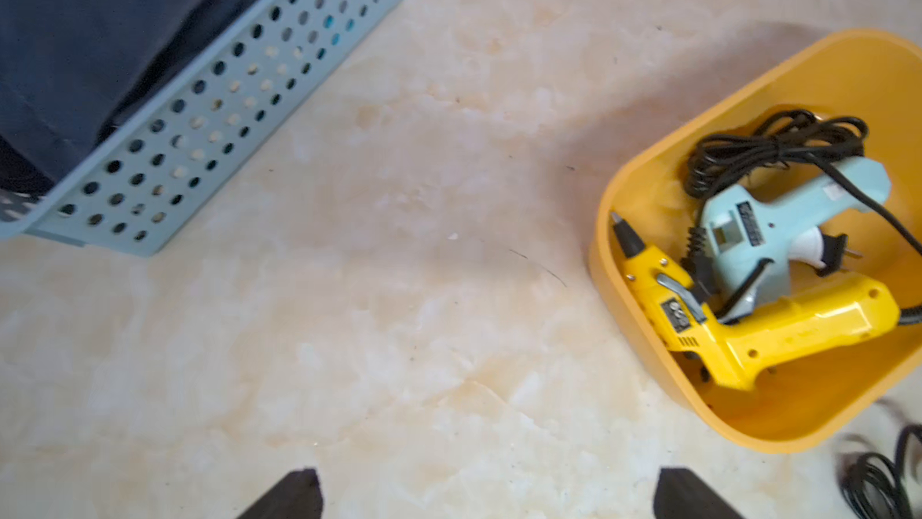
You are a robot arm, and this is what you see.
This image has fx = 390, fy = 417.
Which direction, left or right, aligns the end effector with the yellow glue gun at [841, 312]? Right.
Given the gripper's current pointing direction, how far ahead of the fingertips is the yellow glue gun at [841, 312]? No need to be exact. 0.11 m.
